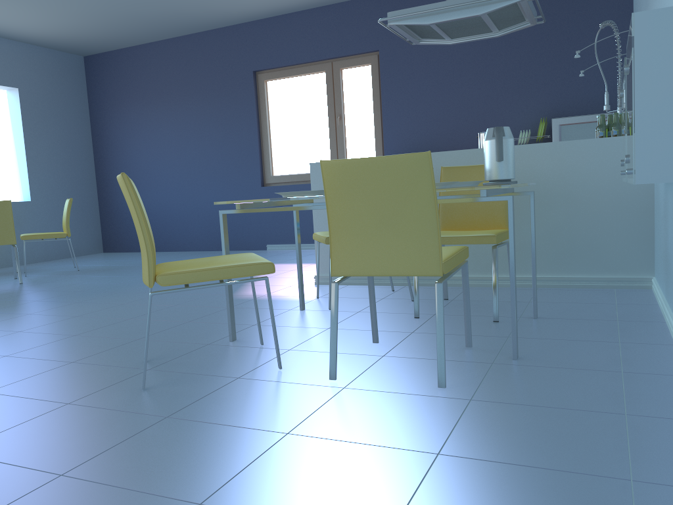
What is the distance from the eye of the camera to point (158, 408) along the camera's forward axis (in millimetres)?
1715

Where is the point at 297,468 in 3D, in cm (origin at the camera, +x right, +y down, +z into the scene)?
(-9, 47, 128)

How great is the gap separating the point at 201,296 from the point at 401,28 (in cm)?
209

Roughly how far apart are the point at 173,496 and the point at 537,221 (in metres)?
2.60

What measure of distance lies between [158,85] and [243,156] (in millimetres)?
1455

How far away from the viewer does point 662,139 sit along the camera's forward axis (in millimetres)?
1541

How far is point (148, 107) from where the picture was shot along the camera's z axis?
704cm

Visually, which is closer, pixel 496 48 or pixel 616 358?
pixel 616 358

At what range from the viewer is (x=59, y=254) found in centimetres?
701

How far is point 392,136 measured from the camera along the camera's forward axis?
581 cm

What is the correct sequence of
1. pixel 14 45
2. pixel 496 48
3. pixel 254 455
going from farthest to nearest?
pixel 14 45
pixel 496 48
pixel 254 455

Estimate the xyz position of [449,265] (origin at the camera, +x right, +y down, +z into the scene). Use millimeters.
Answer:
(352, 42, 1818)

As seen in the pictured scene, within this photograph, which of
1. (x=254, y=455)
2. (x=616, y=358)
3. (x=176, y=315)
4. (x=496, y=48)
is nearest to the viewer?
(x=254, y=455)

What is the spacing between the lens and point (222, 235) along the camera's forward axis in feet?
7.91

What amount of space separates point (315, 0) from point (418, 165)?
4.69m

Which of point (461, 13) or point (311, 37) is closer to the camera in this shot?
point (461, 13)

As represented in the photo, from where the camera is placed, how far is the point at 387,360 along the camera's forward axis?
2.05 m

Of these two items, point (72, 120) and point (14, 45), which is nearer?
point (14, 45)

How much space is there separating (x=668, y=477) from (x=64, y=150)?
734cm

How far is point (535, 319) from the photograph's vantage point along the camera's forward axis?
2521 millimetres

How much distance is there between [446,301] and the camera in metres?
3.04

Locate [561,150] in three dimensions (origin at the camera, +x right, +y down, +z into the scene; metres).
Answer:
(1.22, -0.55, 3.15)

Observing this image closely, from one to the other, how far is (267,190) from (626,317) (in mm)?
4597
